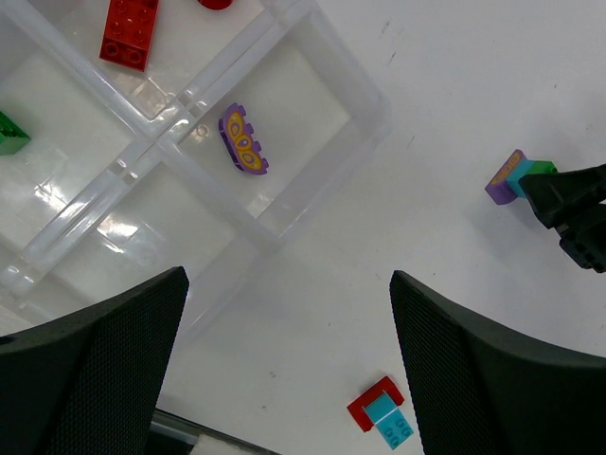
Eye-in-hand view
<question>left or right to line up w/ the green brick located at <542, 166>?</question>
<answer>right</answer>
<question>Where's the red lego located at <131, 18> relative to the claw, left or right?</question>
<answer>left</answer>
<question>Quick check: fingertips to the red lego located at <131, 18>, along the approach axis, how far? Report lengths in millimetres. Leave out the unit.</question>
<answer>216</answer>
